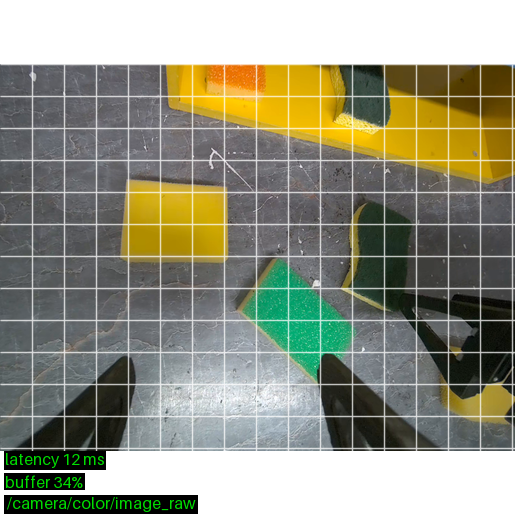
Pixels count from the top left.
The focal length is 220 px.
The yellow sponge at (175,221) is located 6 inches from the end effector's fingertips.
